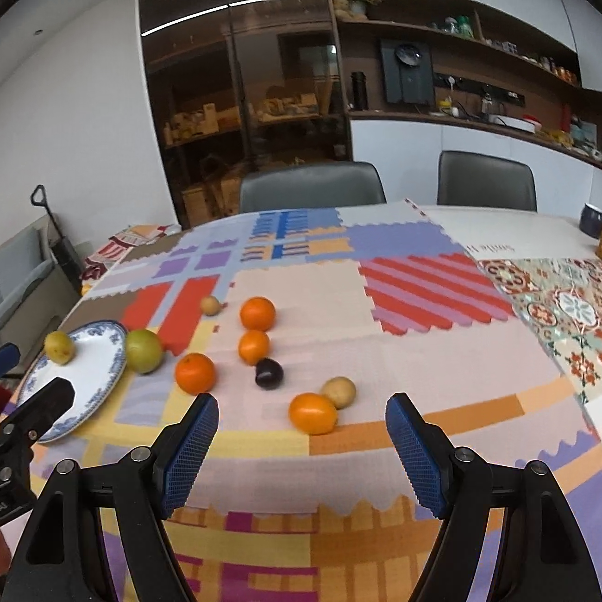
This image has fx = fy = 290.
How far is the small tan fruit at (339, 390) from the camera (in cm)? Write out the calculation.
True span ≈ 2.6 cm
Opposite edges: (328, 380), (352, 402)
Span in the image = √((352 − 328)² + (402 − 380)²) = 33 px
Distance = focal length × true span / span in the image = 290 × 2.6 / 33 = 22.8 cm
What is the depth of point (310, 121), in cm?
108.0
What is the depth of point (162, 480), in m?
0.062
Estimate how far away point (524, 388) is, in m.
0.205
